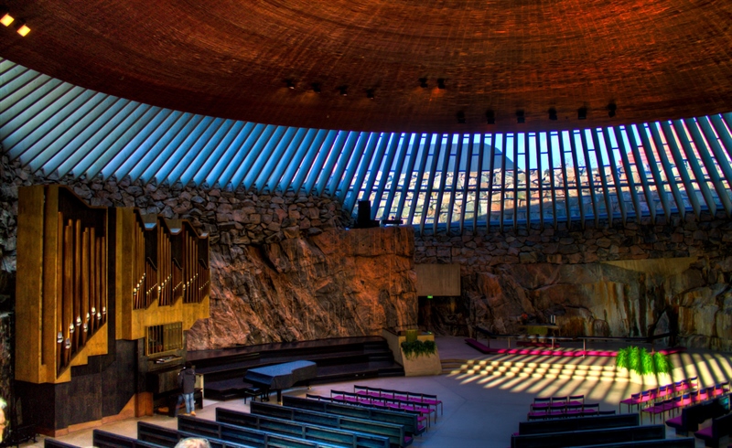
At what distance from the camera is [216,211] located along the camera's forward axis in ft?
60.4

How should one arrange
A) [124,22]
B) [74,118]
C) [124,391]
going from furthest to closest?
[74,118] > [124,391] > [124,22]

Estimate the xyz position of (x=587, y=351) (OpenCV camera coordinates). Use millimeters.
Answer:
(6286, 3616, 17109)

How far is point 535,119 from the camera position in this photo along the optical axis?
12.6m

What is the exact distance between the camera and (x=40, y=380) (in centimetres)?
882

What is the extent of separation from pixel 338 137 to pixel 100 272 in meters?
9.49

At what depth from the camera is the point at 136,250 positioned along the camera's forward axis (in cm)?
1075

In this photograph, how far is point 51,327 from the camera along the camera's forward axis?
350 inches

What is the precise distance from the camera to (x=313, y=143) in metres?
17.9

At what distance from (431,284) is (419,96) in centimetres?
1187

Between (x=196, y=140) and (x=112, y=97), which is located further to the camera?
(x=196, y=140)

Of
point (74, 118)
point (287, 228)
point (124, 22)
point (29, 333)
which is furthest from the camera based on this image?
point (287, 228)

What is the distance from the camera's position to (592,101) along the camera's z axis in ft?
36.7

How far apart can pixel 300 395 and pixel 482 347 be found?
6882 millimetres

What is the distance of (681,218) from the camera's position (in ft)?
67.3

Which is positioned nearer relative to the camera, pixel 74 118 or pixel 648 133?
pixel 74 118

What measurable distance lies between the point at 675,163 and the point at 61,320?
16.8 metres

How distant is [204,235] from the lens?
13930mm

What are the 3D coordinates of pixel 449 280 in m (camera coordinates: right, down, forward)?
(3.01, 2.02, 21.69)

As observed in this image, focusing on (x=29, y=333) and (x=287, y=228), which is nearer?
(x=29, y=333)

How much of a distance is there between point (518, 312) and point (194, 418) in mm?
15296

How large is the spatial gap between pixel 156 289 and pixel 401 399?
5.20 metres

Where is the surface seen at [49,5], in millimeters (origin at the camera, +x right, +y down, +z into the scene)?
(-3574, -2477, 6828)
